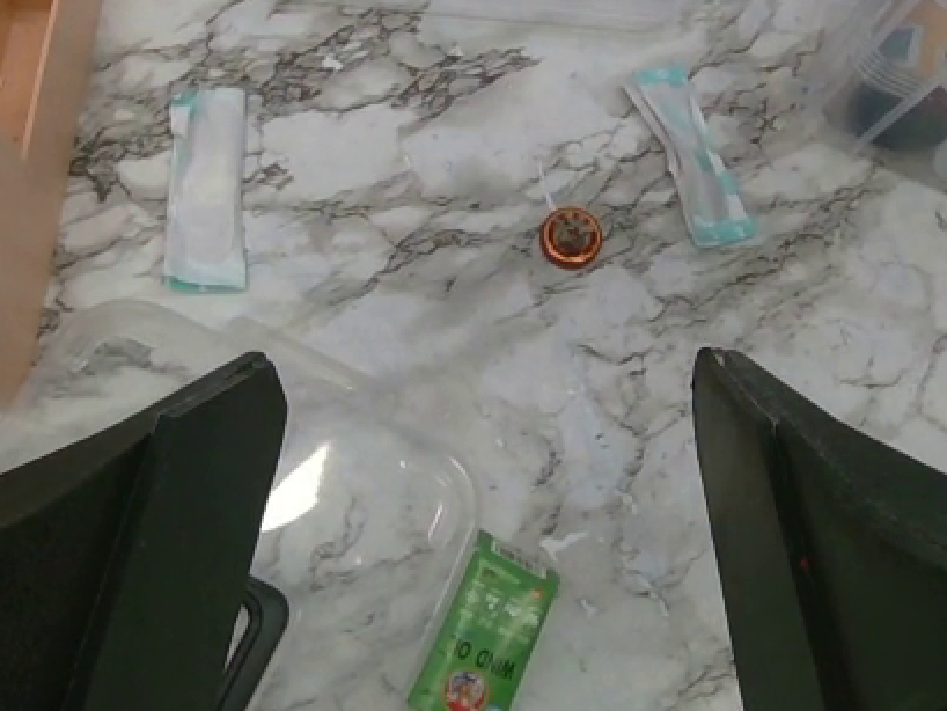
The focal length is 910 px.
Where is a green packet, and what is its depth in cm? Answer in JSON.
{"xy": [466, 684], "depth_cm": 30.7}
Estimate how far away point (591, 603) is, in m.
0.341
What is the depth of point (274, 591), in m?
0.307
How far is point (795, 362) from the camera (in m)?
0.385
